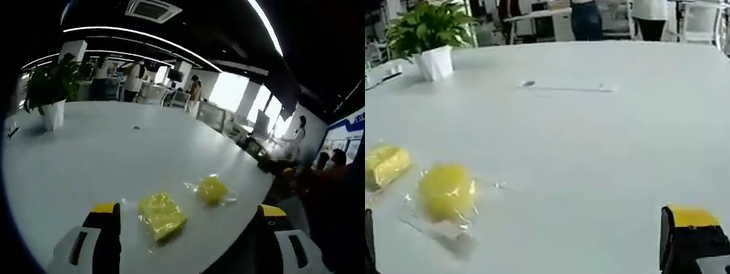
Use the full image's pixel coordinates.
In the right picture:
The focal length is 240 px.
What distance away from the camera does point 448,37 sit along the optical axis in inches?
31.44

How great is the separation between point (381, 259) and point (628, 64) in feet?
2.672

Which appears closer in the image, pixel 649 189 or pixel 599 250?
pixel 599 250

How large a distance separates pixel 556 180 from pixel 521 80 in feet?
1.519

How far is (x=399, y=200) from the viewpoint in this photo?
323 mm

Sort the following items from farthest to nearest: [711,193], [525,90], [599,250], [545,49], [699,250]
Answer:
[545,49]
[525,90]
[711,193]
[599,250]
[699,250]

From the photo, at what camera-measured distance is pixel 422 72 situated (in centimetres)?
86.0

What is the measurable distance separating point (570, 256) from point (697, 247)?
0.612 feet

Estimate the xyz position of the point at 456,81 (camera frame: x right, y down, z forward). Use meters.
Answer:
(-0.329, -0.196, 0.815)

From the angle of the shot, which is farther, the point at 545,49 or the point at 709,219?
the point at 545,49

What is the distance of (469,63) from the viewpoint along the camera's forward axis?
41.62 inches

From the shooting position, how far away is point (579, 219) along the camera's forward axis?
280 mm

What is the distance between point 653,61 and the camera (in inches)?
29.97

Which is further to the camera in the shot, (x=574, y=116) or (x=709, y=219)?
(x=574, y=116)

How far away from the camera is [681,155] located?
1.136 feet

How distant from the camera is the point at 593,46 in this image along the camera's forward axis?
3.403ft

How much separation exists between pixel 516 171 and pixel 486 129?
16.1cm

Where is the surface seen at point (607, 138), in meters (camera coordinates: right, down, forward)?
(0.106, 0.004, 0.417)

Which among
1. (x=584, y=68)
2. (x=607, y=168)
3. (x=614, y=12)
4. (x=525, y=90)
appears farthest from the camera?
(x=614, y=12)

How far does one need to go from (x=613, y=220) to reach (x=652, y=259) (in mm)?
71

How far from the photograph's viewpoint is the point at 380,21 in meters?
4.740

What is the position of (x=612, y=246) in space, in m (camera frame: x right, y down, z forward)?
(0.073, 0.120, 0.240)

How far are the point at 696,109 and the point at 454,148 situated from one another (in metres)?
0.510
